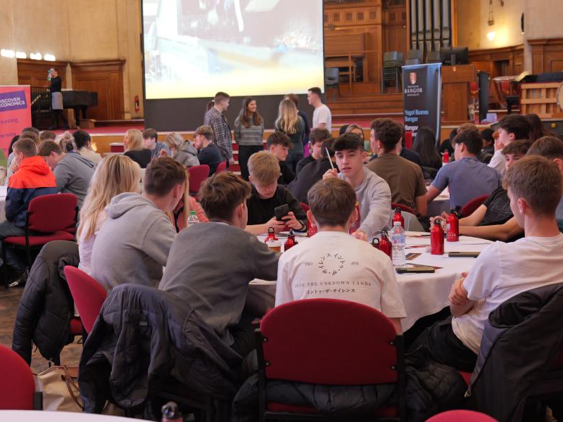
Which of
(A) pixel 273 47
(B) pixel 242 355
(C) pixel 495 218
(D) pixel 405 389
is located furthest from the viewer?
(A) pixel 273 47

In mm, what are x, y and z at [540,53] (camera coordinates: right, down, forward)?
(5104, -3118, 15056)

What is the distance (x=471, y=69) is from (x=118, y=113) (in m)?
9.48

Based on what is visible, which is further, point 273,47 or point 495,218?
point 273,47

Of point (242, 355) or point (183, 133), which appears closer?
point (242, 355)

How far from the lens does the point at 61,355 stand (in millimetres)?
4718

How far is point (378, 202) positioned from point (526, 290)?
1677mm

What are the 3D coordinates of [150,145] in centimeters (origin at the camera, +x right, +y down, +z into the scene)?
(-166, -83, 963)

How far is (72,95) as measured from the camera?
1733cm

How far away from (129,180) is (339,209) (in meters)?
1.53

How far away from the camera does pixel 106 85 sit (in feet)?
63.4

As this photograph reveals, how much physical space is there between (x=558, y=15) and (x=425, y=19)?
134 inches

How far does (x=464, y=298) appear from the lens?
2852mm

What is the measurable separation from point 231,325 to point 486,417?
1692 millimetres

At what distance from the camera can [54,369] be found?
9.28ft

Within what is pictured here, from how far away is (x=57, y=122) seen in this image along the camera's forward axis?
17.2 m

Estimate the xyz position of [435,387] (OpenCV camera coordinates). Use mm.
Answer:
(521, 598, 2583)

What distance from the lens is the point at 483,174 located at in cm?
557

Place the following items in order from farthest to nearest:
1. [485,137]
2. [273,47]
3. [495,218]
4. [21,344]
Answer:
[273,47] > [485,137] > [495,218] > [21,344]

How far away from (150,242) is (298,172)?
149 inches

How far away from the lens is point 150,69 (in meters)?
15.2

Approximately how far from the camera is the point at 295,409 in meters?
2.55

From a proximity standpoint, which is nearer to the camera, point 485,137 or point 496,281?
point 496,281
